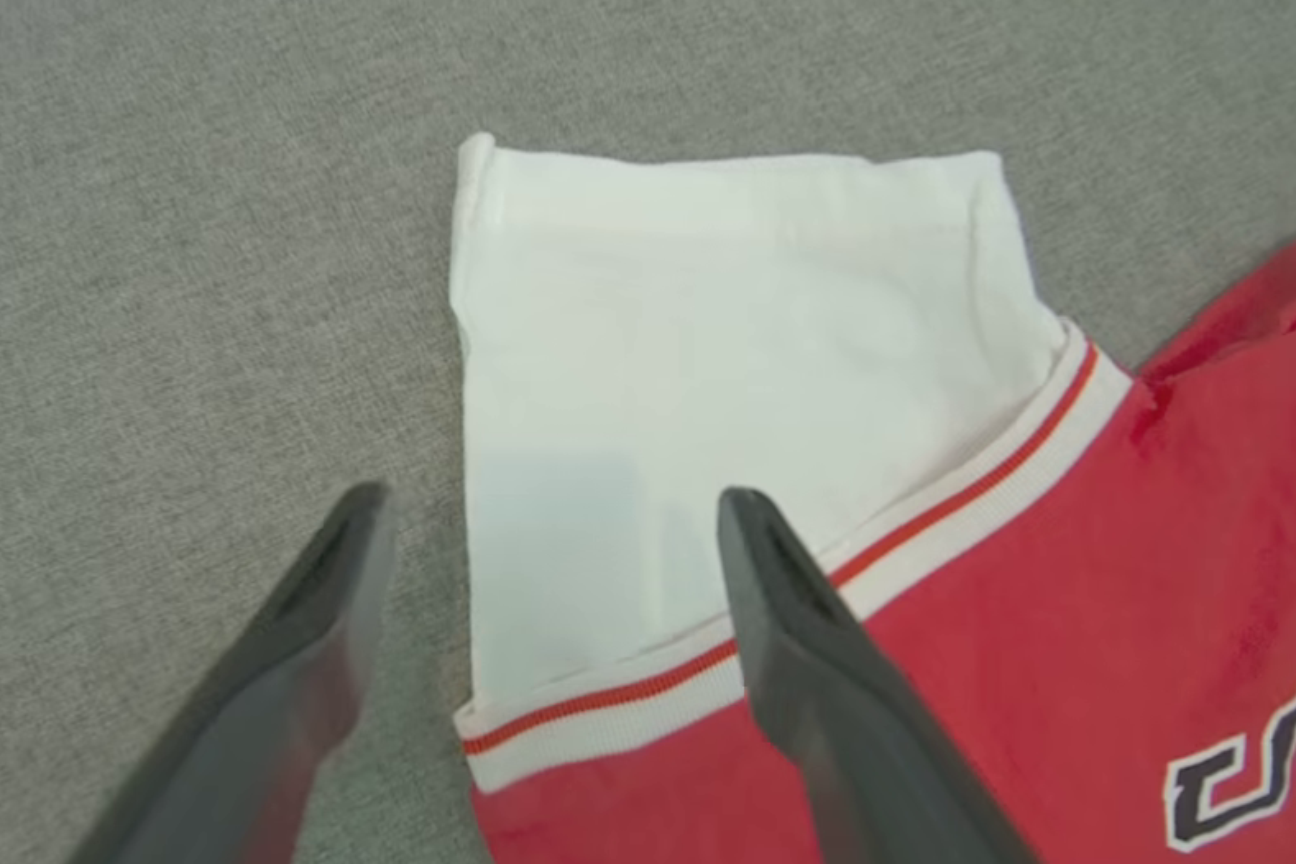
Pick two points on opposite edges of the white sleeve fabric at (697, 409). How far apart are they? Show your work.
True span ≈ 12.6 cm
Opposite edges: (465, 422), (1038, 392)
Span in the image = √((1038 - 465)² + (422 - 392)²) = 574 px
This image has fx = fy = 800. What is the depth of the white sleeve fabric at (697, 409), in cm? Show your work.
Distance = focal length × true span / span in the image = 800 × 12.6 / 574 = 17.6 cm
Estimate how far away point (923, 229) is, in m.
0.18
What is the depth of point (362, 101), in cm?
18.3
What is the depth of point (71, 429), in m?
0.16
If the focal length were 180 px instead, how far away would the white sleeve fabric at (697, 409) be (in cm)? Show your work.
Distance = focal length × true span / span in the image = 180 × 12.6 / 574 = 4.0 cm
